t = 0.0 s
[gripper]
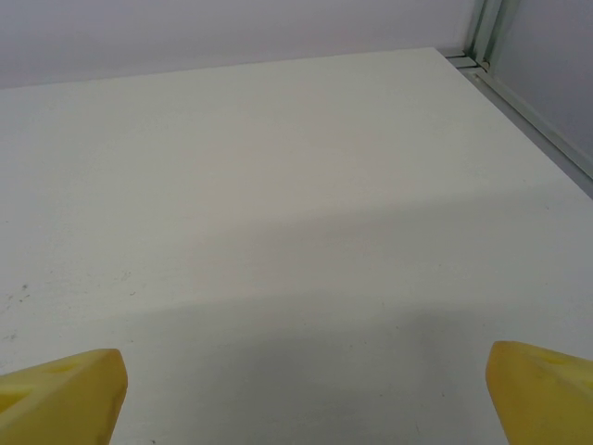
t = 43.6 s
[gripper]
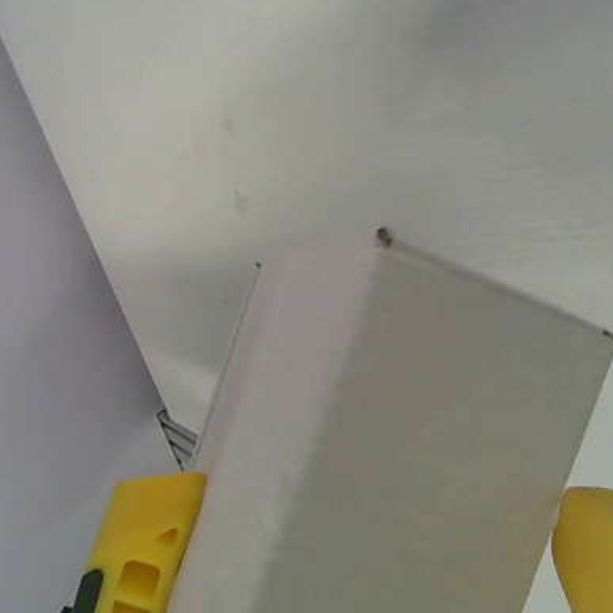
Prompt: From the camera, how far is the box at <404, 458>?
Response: It's roughly 85 mm from the lens.

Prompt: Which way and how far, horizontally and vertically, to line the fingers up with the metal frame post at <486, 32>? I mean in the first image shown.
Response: 201 mm right and 87 mm up should do it.

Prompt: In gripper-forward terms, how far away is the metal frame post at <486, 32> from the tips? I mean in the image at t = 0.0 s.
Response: Estimated 368 mm.

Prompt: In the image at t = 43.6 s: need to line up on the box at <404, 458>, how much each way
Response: Go 23 mm right and 14 mm up.

